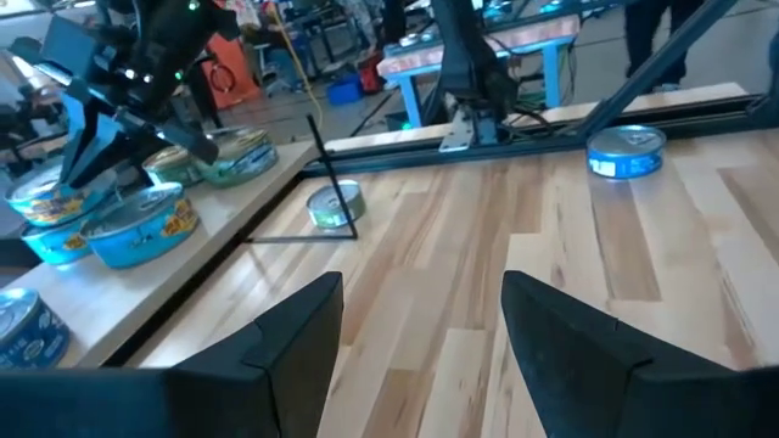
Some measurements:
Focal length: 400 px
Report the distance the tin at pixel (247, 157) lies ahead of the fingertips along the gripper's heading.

303mm

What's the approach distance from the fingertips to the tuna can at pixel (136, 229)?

184mm

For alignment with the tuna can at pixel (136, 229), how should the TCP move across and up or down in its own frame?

left: 208mm; down: 52mm

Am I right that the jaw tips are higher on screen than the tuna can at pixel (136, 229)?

no

